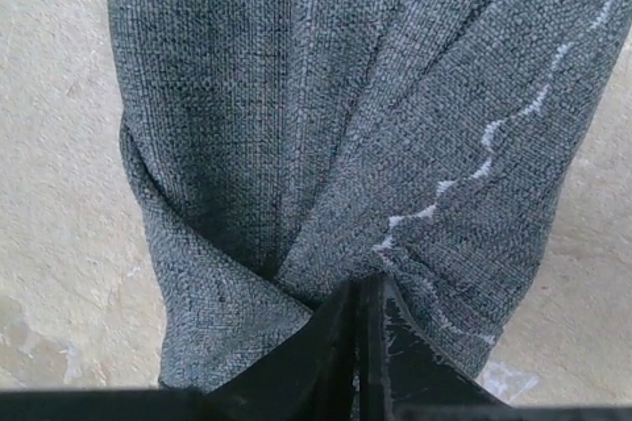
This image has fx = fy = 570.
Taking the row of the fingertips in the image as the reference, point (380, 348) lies below it.
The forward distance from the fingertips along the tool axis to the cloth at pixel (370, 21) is 0.029 m.
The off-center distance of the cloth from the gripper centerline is 0.002 m right.
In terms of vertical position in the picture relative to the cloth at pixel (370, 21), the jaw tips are further down.
